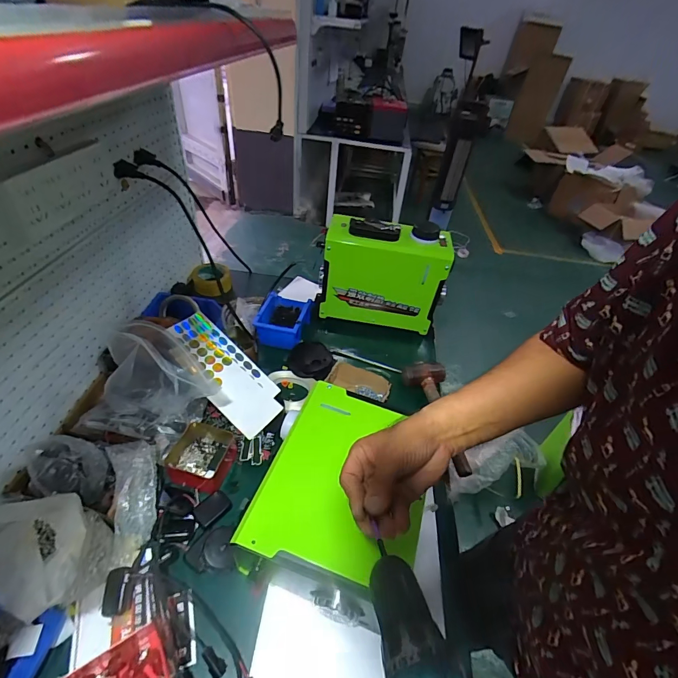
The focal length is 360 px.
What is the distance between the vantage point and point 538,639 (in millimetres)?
337

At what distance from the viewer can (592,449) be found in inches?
10.60

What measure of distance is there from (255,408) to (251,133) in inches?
86.87

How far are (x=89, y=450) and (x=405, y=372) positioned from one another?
2.081 feet

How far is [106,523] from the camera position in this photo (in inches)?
22.36

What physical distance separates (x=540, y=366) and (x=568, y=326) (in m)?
0.052

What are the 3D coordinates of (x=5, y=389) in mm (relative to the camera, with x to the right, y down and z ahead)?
(-505, 76, 546)

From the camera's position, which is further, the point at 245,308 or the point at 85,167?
the point at 245,308

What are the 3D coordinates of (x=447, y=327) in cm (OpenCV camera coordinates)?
(67.6, -7.3, 225.3)

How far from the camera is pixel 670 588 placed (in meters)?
0.200

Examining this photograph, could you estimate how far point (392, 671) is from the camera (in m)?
0.235

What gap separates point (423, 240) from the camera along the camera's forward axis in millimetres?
860

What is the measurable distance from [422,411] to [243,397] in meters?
0.463

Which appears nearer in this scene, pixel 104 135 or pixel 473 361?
pixel 104 135

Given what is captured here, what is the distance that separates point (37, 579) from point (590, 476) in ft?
1.758

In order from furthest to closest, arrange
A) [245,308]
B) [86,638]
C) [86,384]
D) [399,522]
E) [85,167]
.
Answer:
[245,308] > [86,384] > [85,167] > [86,638] > [399,522]

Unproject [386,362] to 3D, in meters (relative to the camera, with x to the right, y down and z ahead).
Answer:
(0.127, 0.061, 0.953)

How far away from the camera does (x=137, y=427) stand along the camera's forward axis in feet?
2.147

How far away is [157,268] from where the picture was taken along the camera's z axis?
0.894 meters

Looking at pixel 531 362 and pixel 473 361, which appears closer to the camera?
pixel 531 362

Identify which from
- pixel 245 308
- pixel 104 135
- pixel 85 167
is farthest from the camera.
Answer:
pixel 245 308

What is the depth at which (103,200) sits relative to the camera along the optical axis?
0.654 meters

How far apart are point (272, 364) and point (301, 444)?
347 millimetres
